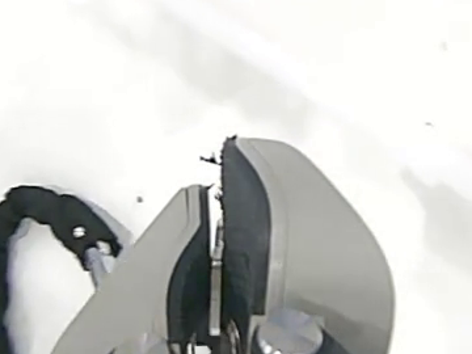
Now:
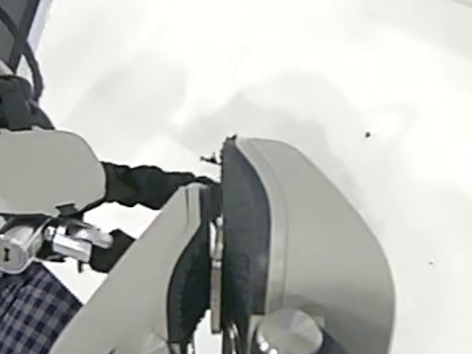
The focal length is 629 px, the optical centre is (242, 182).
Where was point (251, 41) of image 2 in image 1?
[22, 61]
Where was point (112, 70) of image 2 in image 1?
out of view
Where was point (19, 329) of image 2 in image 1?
out of view
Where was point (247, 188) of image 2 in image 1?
on the gripper
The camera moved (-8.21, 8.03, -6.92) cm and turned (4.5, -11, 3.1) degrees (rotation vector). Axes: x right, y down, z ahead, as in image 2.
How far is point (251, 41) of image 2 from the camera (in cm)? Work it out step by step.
Match in image 1: (22, 61)
Lens distortion: small
Corrected for the turn = (22, 61) rotated by (-4.5, 11, -3.1) degrees = (148, 124)
Shift in x = 148 − 251 = -103 px
Pixels from centre = 148 − 242 = -94 px
Depth = (focal length × move right − pixels from centre × move ahead) ÷ shift = (629 × (-8.21) − (-94) × (-6.92)) ÷ (-103) = (-5164.09 − 650.48) ÷ (-103) = -5814.57 ÷ (-103) = 56.5 cm
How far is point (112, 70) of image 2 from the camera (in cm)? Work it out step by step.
Match in image 1: out of view, so can't triangulate
Estimated depth ≈ 67.7 cm
